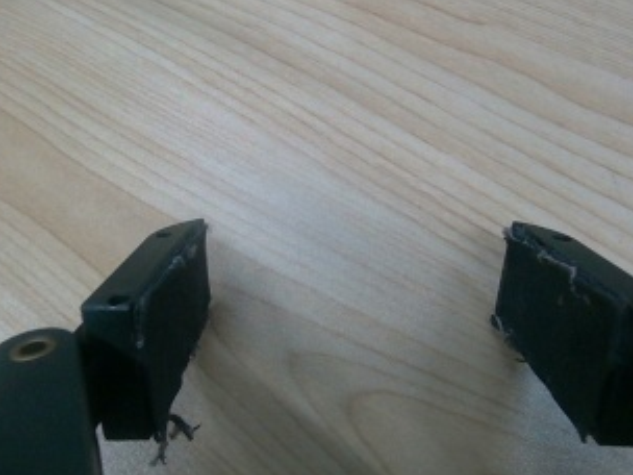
Give me the difference in range between pixel 153,84 and pixel 550,276, the first being farther.
I'd say 2.5 inches.
i need the depth for pixel 302,351
Estimated at 4.0 inches.
Relative to the camera, is pixel 419,221 nearer than pixel 579,269?
No.
what is distance between pixel 153,84 and pixel 302,351
approx 3.8 inches
